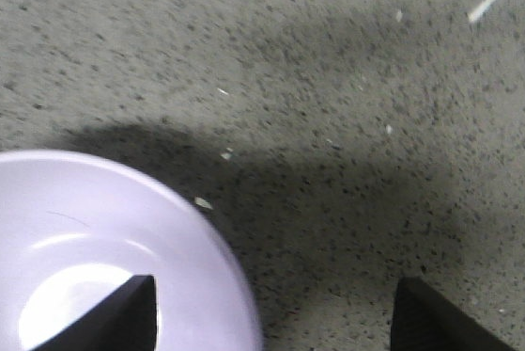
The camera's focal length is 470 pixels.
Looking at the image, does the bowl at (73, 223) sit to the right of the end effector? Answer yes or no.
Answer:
no
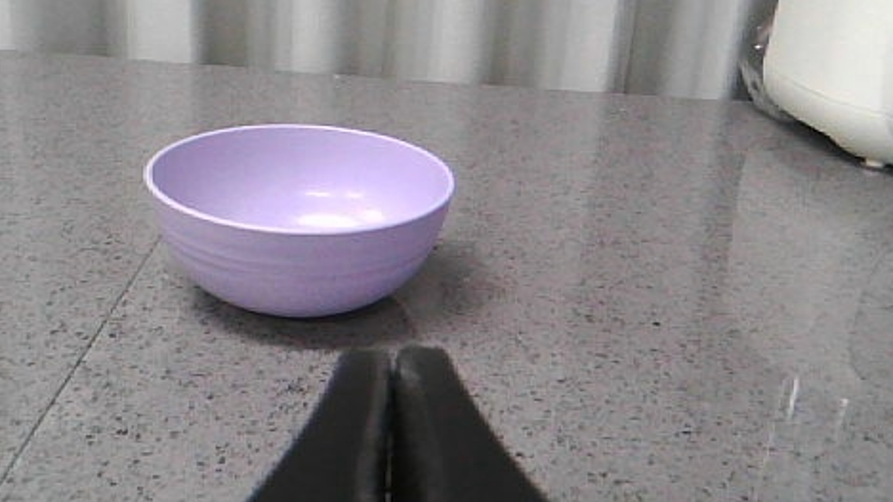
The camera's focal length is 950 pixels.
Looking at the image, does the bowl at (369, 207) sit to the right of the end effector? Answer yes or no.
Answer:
no
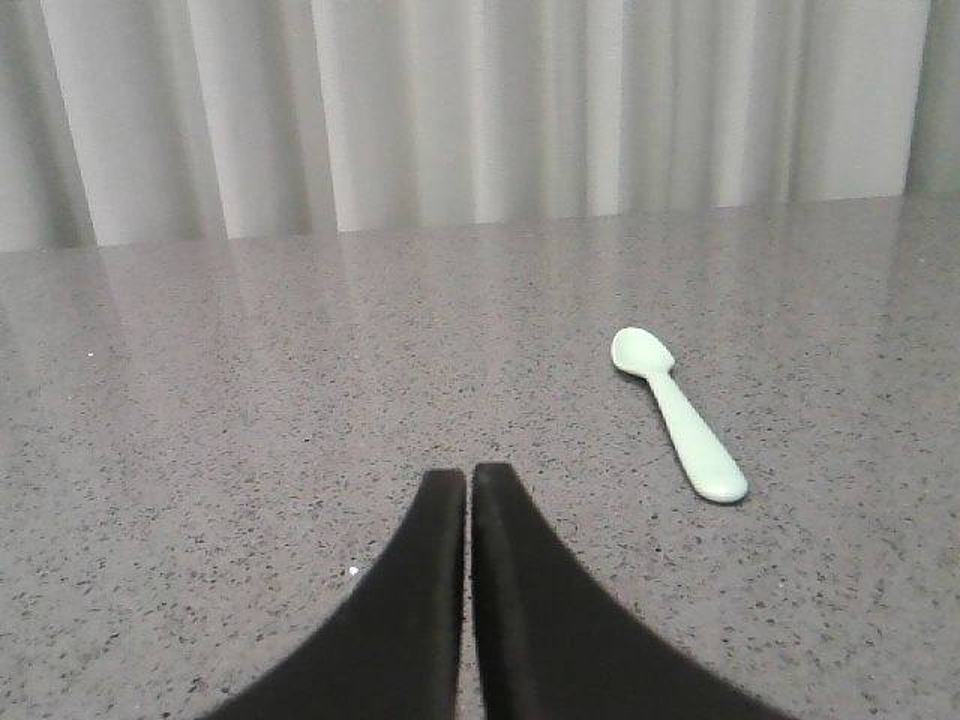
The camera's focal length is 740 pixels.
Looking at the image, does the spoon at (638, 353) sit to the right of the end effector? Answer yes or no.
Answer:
yes
